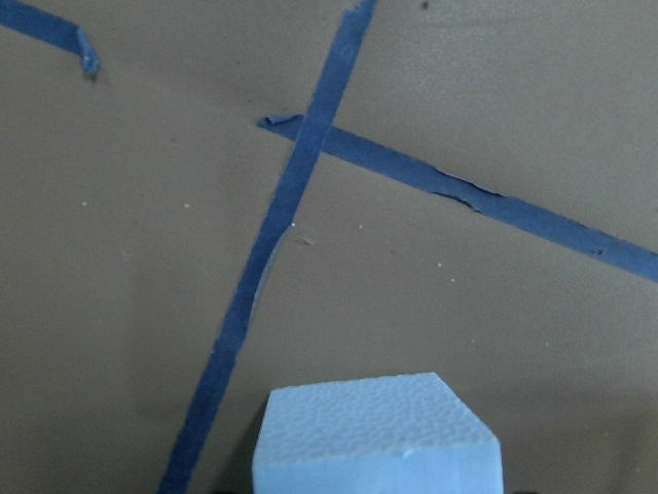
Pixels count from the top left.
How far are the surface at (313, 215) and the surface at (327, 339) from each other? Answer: about 4.4 cm
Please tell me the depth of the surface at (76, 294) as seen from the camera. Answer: about 16.5 cm
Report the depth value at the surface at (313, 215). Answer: about 16.8 cm
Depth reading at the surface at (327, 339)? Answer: about 16.8 cm
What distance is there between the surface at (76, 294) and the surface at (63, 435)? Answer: about 5.0 cm
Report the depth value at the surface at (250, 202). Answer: about 16.7 cm
